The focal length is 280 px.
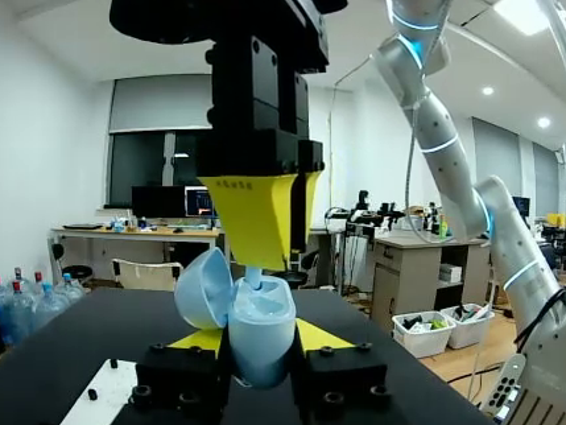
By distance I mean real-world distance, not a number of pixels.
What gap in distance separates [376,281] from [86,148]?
131.90 inches

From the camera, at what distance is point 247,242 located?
0.091m

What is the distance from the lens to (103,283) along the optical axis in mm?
2519

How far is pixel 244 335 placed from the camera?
0.307 ft

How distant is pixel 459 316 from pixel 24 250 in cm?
347.4

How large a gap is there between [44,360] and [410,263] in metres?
1.915

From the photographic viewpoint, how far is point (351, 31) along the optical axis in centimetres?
194.0

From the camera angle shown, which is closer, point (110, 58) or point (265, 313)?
point (265, 313)

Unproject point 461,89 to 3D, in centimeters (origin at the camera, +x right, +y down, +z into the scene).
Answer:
(217.8, -147.5, 260.7)

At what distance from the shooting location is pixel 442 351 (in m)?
1.420

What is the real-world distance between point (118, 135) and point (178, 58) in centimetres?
123.9

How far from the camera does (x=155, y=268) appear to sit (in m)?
1.393

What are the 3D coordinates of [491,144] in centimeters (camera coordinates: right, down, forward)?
(331.2, -106.7, 337.9)

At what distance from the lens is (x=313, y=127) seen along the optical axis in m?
3.106

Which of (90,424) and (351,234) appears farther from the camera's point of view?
(351,234)

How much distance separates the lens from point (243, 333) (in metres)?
0.094

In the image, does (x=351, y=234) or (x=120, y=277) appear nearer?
(x=120, y=277)
